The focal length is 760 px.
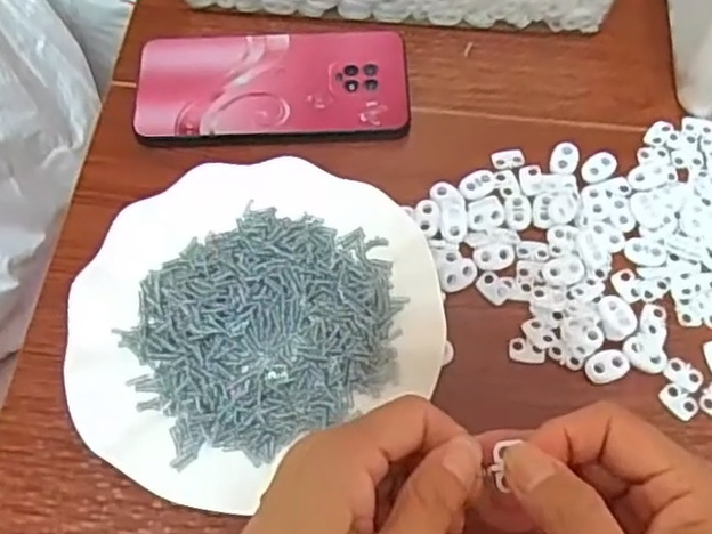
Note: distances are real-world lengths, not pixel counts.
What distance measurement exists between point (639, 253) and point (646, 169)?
0.182 ft

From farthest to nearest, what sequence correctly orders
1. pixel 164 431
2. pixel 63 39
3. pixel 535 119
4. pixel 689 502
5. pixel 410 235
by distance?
pixel 63 39 → pixel 535 119 → pixel 410 235 → pixel 164 431 → pixel 689 502

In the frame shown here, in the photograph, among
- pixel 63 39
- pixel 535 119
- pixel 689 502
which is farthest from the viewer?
pixel 63 39

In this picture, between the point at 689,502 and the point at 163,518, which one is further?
the point at 163,518

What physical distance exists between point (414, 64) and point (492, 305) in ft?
0.567

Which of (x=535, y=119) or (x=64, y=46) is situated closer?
(x=535, y=119)

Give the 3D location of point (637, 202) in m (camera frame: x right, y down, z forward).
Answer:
(0.159, -0.036, 0.431)

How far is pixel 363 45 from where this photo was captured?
477 millimetres

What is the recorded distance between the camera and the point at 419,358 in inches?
14.92

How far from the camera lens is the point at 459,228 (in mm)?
421

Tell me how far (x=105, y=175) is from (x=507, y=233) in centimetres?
23.5

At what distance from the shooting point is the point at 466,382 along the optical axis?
1.284 ft

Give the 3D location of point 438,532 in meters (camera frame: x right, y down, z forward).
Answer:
(0.028, 0.090, 0.260)

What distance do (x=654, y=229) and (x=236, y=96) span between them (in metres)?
0.255

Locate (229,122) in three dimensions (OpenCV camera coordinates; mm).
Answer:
(-75, -86, 457)

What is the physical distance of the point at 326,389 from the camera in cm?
38.0

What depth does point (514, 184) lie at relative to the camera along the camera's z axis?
17.39 inches

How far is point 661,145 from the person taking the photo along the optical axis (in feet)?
1.484

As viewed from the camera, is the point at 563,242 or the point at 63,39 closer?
the point at 563,242

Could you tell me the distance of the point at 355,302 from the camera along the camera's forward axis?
395 millimetres

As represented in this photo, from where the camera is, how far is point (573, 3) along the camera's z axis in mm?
468

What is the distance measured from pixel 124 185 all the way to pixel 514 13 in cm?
26.2

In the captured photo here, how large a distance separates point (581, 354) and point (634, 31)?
0.750ft
